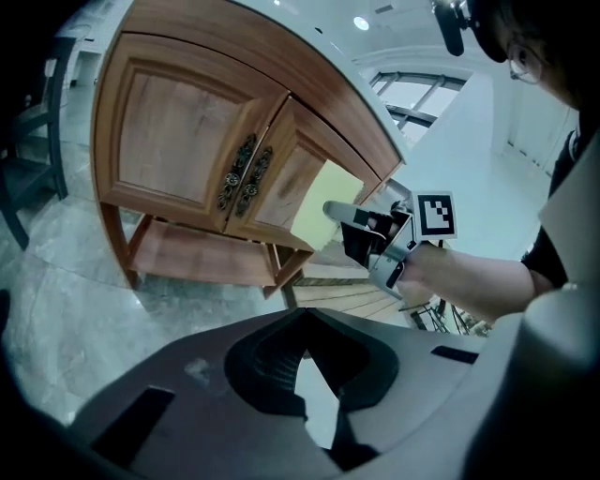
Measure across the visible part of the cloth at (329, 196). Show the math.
Physical size: about 13.8 cm
Opposite edges: (304, 240), (345, 170)
Size in the image = sqrt((345 - 304)^2 + (240 - 170)^2) = 81 px
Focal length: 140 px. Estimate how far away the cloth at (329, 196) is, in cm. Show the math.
Distance = focal length * physical size / size in the image = 140 * 13.8 / 81 = 23.9 cm
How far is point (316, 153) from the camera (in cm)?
22.6
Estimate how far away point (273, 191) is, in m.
0.262
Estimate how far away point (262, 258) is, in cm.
63.3
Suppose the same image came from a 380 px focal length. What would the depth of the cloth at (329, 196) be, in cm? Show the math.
Distance = focal length * physical size / size in the image = 380 * 13.8 / 81 = 64.7 cm
